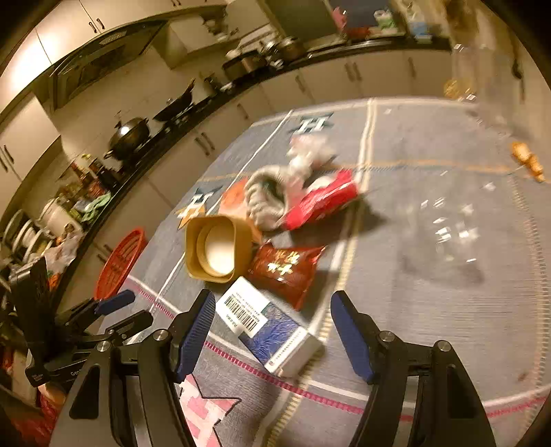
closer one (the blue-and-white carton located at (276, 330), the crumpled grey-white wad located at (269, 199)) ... The blue-and-white carton.
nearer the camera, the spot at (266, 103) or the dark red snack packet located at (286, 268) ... The dark red snack packet located at (286, 268).
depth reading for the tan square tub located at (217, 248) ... 21.9 cm.
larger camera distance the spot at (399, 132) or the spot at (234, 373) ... The spot at (399, 132).
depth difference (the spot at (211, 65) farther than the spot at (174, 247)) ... 118.1 cm.
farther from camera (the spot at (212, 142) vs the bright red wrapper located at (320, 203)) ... The spot at (212, 142).
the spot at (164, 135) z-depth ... 102.6 cm.
